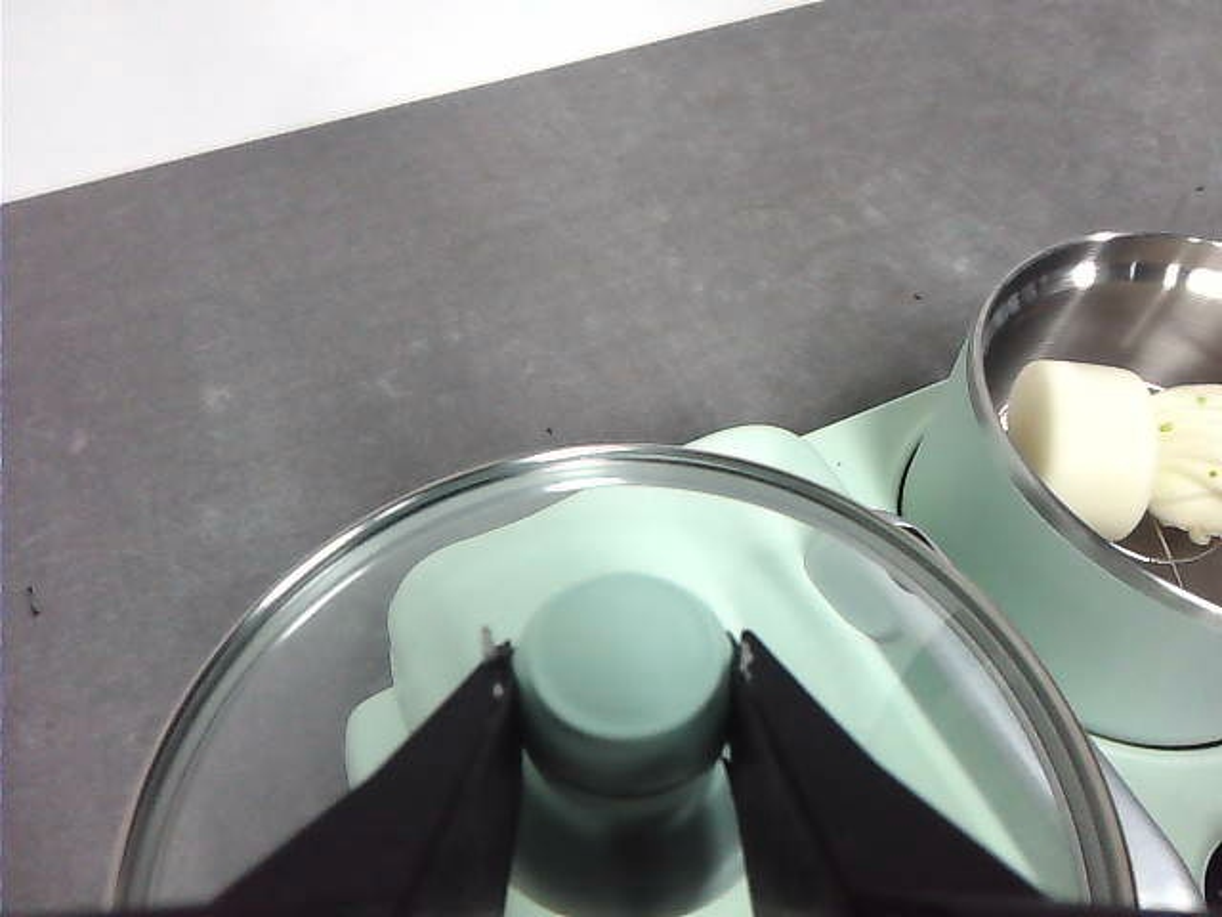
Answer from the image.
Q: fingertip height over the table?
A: 0.224 metres.
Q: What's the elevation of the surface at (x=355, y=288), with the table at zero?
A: 0.000 metres.
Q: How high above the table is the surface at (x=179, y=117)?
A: 0.027 metres.
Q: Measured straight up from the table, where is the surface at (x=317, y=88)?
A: 0.025 metres.
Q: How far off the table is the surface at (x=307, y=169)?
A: 0.000 metres.
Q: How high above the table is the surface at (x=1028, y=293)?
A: 0.138 metres.
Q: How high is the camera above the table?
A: 0.342 metres.
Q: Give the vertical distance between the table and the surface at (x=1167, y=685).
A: 0.100 metres.
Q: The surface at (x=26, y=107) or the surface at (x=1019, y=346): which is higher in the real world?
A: The surface at (x=1019, y=346).
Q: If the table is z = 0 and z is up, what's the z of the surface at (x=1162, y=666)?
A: 0.109 metres.
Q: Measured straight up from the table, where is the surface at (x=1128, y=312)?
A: 0.126 metres.
